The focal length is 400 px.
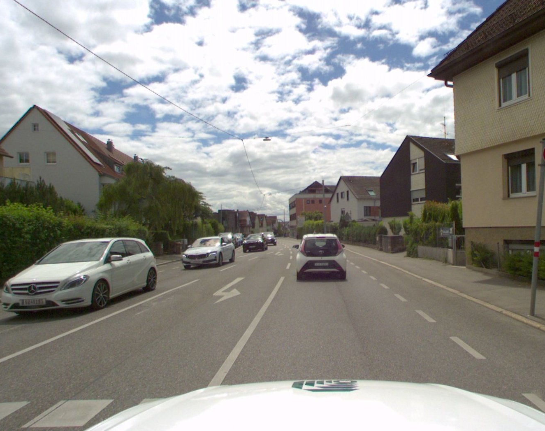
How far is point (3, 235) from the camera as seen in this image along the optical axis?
14.1m

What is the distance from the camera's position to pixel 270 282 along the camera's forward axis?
12.1m

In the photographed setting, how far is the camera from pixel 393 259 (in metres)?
19.4

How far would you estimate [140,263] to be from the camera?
11044 millimetres

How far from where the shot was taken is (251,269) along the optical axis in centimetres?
1676

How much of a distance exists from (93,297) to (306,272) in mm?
5926

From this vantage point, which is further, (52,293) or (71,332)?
(52,293)

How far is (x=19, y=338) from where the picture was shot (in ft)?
21.5

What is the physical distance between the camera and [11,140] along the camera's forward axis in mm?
40185

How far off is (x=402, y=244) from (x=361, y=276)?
14.1m

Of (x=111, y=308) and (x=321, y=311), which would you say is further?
(x=111, y=308)

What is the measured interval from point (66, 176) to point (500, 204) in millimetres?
38643

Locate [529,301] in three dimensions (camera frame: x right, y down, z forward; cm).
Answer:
(512, 168, 731)

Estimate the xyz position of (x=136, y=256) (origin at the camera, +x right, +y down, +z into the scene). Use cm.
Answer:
(-348, 108, 1099)

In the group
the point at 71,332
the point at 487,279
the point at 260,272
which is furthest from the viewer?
the point at 260,272

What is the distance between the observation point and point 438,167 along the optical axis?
33040 mm

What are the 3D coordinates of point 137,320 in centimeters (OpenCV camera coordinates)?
(-239, 191, 757)

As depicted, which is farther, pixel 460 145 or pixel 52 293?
pixel 460 145

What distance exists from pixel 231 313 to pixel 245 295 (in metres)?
2.19

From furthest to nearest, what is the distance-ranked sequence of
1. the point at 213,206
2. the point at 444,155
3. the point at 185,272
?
the point at 213,206 → the point at 444,155 → the point at 185,272

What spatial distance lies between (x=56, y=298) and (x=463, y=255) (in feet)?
43.6

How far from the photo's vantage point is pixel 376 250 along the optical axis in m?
29.2

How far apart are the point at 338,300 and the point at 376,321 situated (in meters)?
2.10
